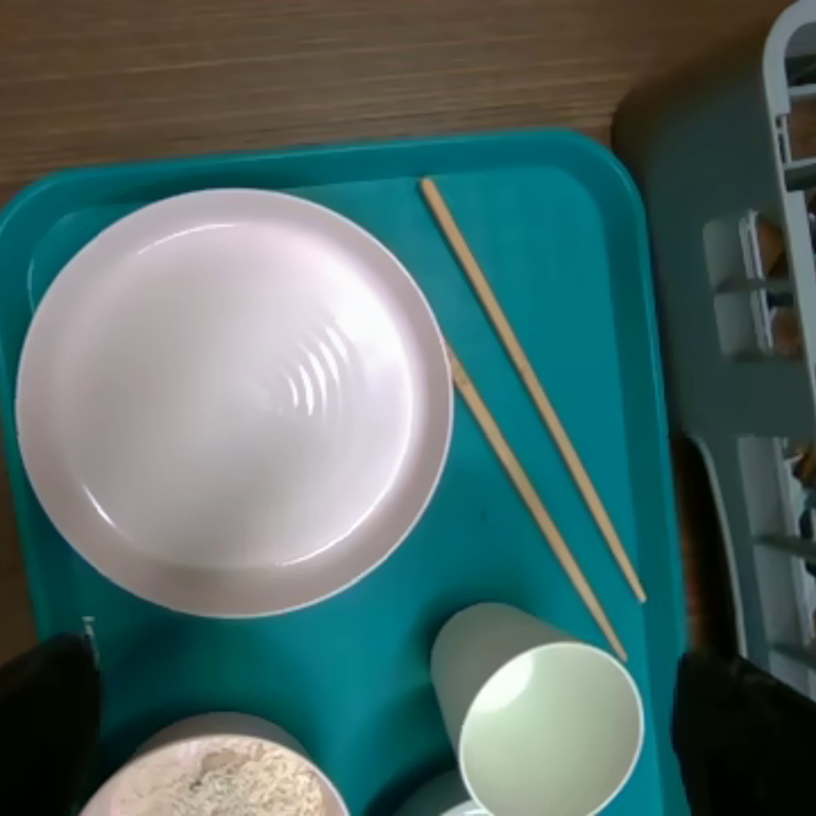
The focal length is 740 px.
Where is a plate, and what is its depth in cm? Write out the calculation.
Location: (234, 395)
Edge pixels: (17, 403), (452, 403)
Apparent size = 452 - 17 = 435 px
True size: about 18.7 cm
Distance = focal length * true size / apparent size = 740 * 18.7 / 435 = 31.8 cm
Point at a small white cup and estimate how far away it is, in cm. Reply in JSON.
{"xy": [540, 703], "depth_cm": 31.9}
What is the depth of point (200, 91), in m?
0.331
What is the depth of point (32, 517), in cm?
32.0
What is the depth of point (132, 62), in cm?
32.5
